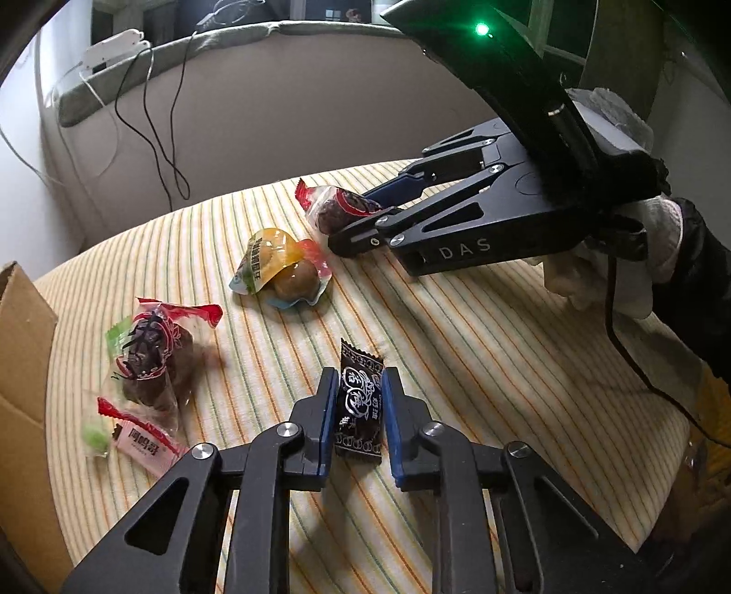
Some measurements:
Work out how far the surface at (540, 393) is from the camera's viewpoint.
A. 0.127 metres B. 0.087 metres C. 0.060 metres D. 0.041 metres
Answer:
A
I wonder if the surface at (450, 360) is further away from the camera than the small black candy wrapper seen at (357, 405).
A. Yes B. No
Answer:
A
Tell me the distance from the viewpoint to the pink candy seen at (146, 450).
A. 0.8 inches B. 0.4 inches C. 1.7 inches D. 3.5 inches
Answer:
D
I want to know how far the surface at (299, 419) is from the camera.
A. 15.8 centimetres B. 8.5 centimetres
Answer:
B
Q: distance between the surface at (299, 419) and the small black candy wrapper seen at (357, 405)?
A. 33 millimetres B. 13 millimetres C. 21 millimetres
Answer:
A
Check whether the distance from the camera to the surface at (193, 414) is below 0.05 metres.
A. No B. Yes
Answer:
A
